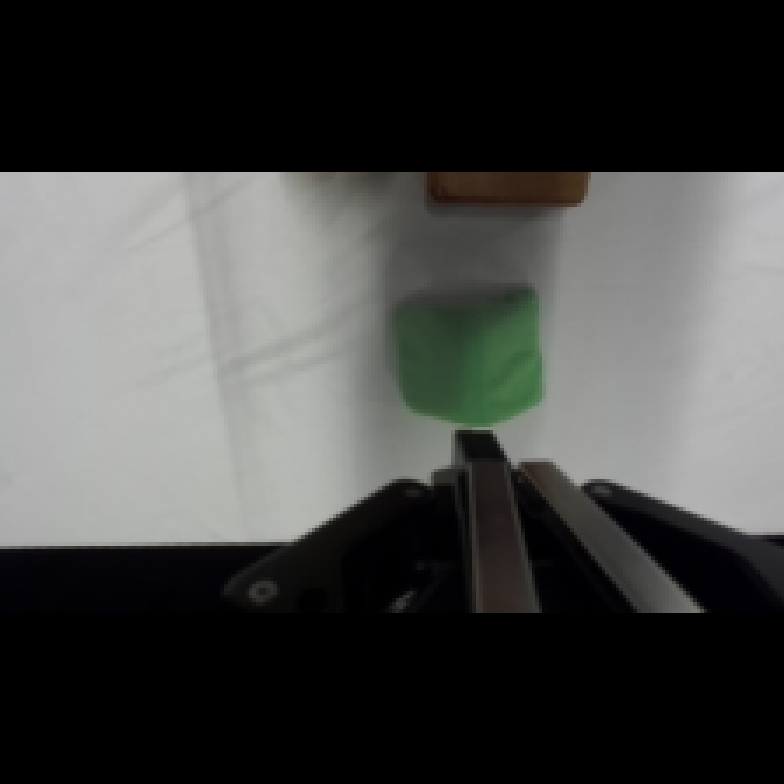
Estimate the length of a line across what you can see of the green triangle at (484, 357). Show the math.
Physical span ≈ 9.7 cm
Opposite edges: (398, 367), (540, 352)
Span in the image = √((540 − 398)² + (367 − 352)²) = 143 px
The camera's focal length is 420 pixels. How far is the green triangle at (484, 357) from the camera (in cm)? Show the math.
Distance = focal length × physical span / span in the image = 420 × 9.7 / 143 = 28.5 cm
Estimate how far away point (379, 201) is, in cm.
27.1
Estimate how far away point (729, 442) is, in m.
0.325
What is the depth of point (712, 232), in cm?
27.3
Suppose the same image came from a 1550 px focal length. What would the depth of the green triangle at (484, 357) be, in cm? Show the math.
Distance = focal length × physical span / span in the image = 1550 × 9.7 / 143 = 105.1 cm
